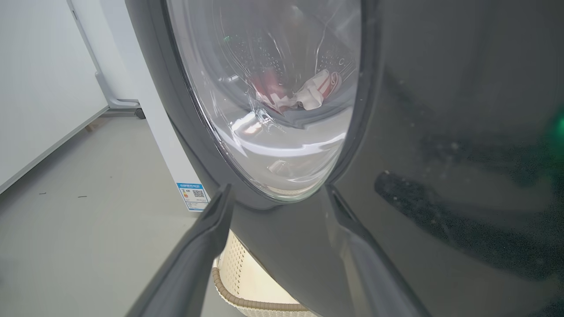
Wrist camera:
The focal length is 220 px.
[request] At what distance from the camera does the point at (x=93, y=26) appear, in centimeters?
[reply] around 84.1 cm
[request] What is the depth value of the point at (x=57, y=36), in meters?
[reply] around 0.757 m
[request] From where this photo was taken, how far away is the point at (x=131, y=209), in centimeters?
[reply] around 54.4 cm
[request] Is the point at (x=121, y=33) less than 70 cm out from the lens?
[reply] yes
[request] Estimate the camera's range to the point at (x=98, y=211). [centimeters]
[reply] around 53.0 cm
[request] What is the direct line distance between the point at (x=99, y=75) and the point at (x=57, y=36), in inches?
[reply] around 8.5 in
